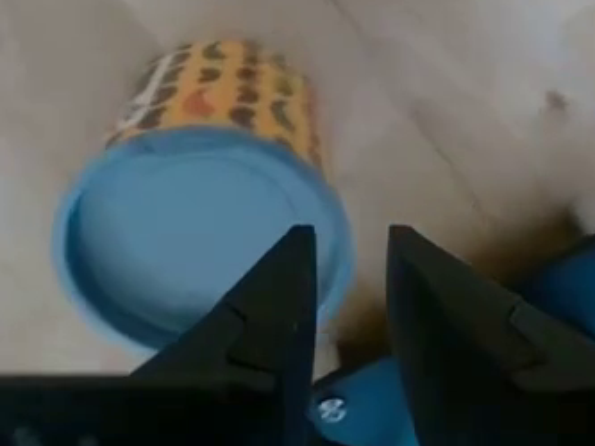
<question>Check whether the orange-and-yellow can at 204,220 lies right of the TCP. Yes or no?</question>
<answer>no</answer>
<question>how far is the orange-and-yellow can at 204,220 in front of gripper along the direction its pointing</question>
<answer>approx. 1.6cm</answer>
